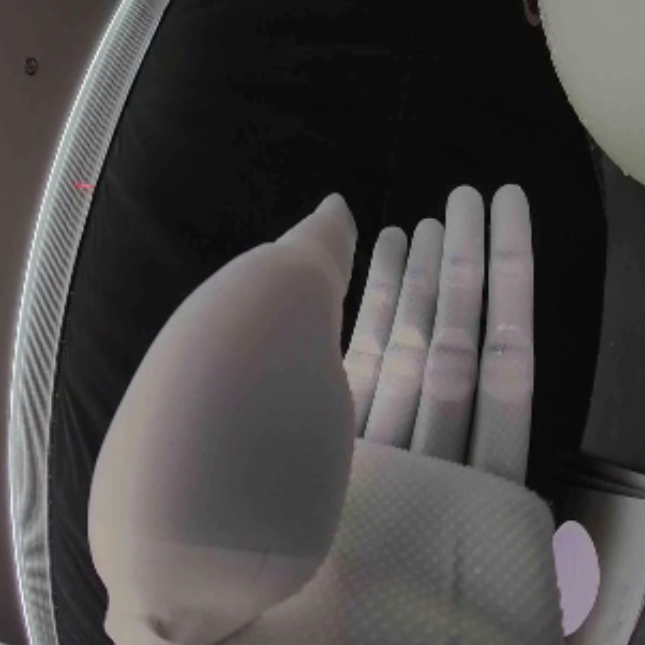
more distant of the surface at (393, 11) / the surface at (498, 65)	The surface at (393, 11)
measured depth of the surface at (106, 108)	35 inches
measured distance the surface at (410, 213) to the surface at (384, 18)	19 inches
